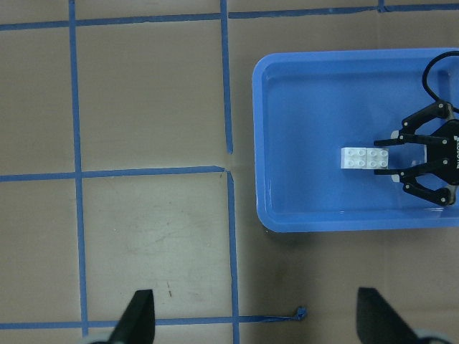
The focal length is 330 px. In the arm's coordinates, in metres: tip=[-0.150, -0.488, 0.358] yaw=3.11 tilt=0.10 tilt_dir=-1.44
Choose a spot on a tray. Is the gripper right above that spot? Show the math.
Tray: at (324, 102)
Where the gripper would land: (243, 208)
Error right in the picture: about 0.129 m
Error up in the picture: about 0.166 m
Picture right, in the arm's axes = (cos(yaw), sin(yaw)) = (cos(3.11), sin(3.11)) = (-1.000, 0.032)
Picture up, in the arm's axes = (-sin(yaw), cos(yaw)) = (-0.032, -1.000)
Move = error right * picture right + error up * picture up = 0.129 * (-1.000, 0.032) + 0.166 * (-0.032, -1.000) = (-0.134, -0.162) m
New position = tip + move = (-0.150, -0.488) + (-0.134, -0.162) = (-0.284, -0.650) m
Length of the move = sqrt((-0.134)^2 + (-0.162)^2) = 0.210 m
Lined up (within 0.02 m)? 0.210 >= 0.02, so no
